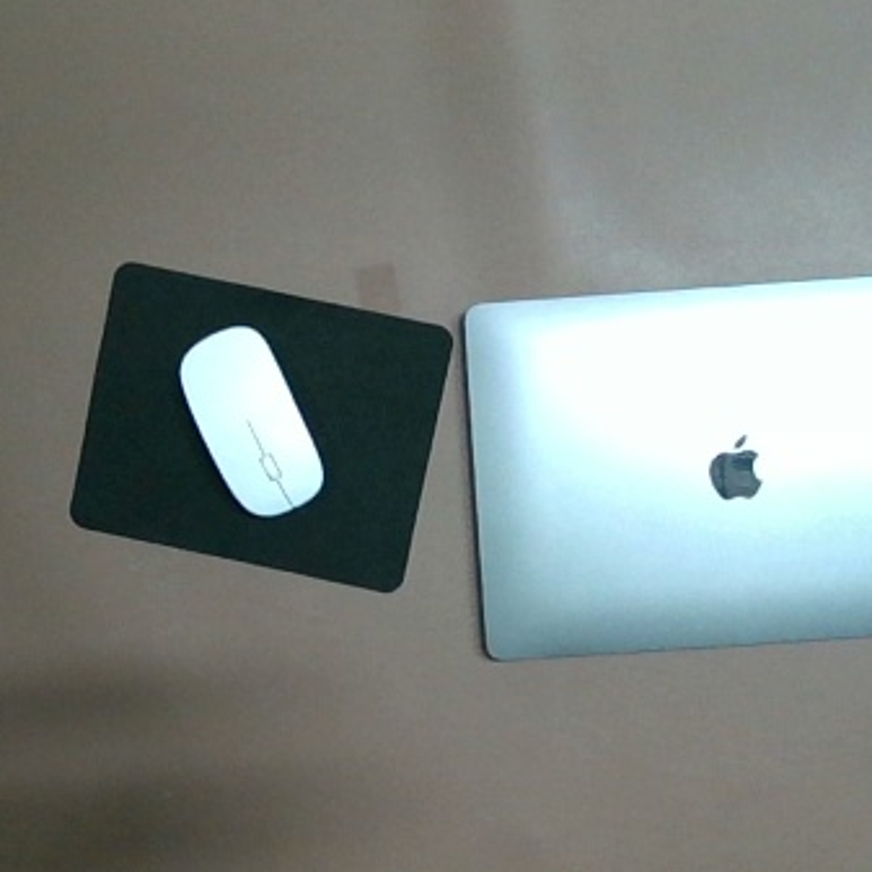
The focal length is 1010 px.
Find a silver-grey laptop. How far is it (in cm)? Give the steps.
Pixel: (718, 467)
Edge pixels: (722, 287), (746, 643)
Size in the image = √((746 − 722)² + (643 − 287)²) = 357 px
Real size ≈ 21.0 cm
Distance = focal length × real size / size in the image = 1010 × 21.0 / 357 = 59.4 cm
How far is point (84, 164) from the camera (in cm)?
59.5
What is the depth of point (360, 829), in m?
0.620
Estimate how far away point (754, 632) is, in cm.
59.7
